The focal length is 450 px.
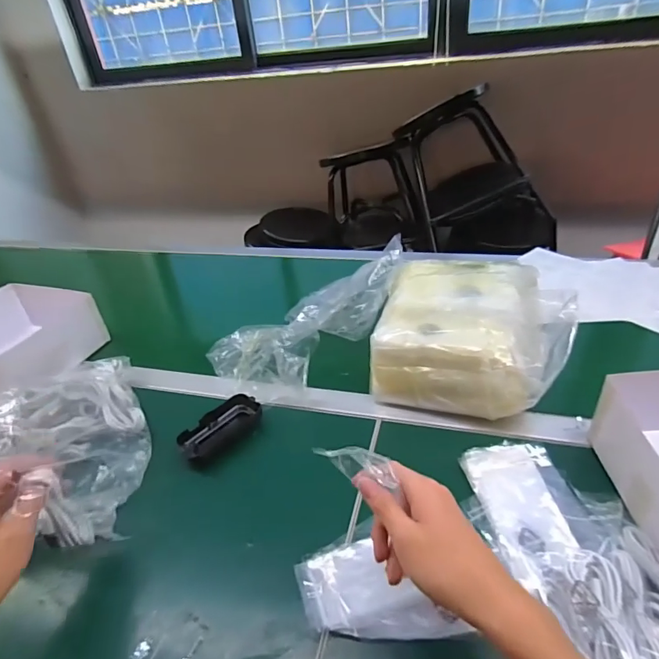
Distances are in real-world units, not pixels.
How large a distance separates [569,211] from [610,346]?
134.4cm

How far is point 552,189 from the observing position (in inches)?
87.97

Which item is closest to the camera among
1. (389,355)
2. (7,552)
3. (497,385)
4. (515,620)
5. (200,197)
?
(515,620)

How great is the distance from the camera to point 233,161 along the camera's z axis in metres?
2.359

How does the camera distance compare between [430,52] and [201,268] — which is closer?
[430,52]

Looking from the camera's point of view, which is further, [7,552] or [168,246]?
[168,246]

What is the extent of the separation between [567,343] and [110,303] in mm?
2260

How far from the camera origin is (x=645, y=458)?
16.03 inches

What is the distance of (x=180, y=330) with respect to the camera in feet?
8.293

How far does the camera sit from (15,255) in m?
1.842

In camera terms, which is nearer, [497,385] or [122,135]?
[497,385]

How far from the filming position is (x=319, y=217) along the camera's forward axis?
5.758ft

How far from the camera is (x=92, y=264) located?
2.165 m

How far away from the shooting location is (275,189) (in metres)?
2.528

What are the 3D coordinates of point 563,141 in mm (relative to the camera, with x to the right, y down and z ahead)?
(1063, -852, 2057)

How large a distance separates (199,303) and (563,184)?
6.324ft

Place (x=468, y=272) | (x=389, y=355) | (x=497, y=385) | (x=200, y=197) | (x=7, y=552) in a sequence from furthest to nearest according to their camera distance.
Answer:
1. (x=200, y=197)
2. (x=468, y=272)
3. (x=389, y=355)
4. (x=497, y=385)
5. (x=7, y=552)

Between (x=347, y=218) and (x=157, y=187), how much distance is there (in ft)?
3.750

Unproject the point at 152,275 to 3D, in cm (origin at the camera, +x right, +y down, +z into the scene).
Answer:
(-92.7, -28.5, 237.7)

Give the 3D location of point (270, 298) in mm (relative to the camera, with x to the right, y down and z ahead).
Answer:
(-303, -157, 2334)

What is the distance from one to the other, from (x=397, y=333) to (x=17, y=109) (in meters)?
2.090

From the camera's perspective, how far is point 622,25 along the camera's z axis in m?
1.598

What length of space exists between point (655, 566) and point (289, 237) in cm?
158.5
